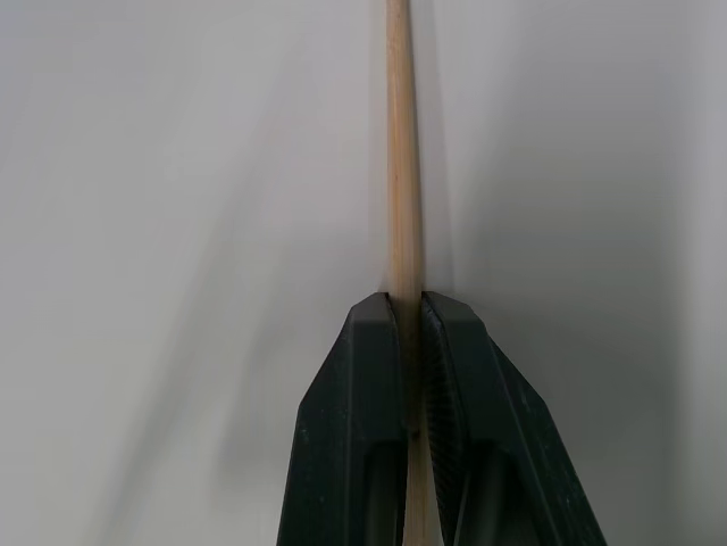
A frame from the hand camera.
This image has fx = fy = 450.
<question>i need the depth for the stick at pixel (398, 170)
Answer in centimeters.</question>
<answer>10.1</answer>
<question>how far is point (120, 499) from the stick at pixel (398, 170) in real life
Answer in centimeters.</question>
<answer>9.2</answer>
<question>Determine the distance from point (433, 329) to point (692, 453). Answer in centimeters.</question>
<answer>5.8</answer>
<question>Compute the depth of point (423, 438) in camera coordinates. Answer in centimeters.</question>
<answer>8.5</answer>
